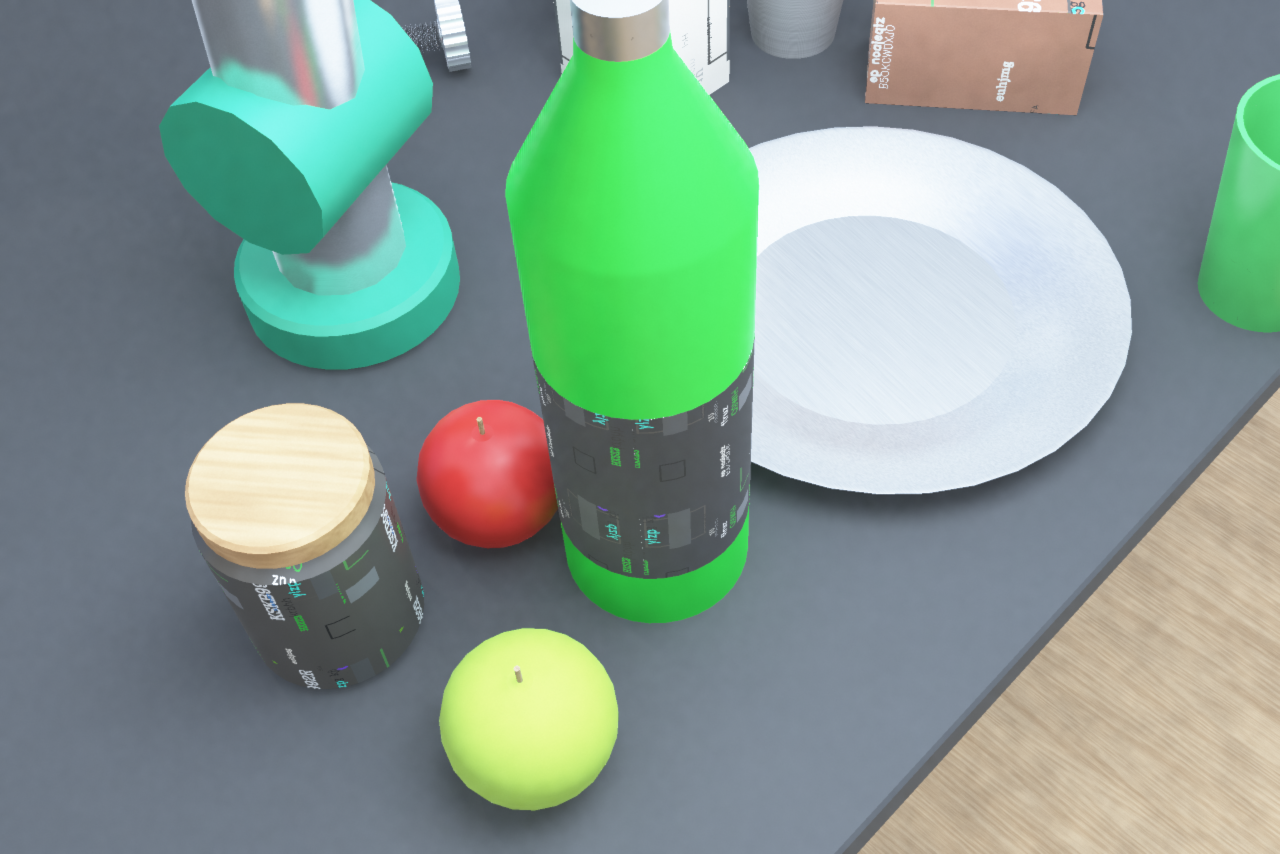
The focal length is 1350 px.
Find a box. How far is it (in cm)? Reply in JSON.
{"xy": [982, 53], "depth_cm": 79.9}
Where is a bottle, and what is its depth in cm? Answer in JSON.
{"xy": [641, 315], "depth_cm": 45.8}
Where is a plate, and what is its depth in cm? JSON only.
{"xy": [923, 312], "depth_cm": 72.9}
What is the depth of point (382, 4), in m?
0.927
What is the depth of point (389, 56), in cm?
65.0
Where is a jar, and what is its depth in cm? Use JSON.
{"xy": [306, 544], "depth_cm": 52.5}
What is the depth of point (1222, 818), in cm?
135.3
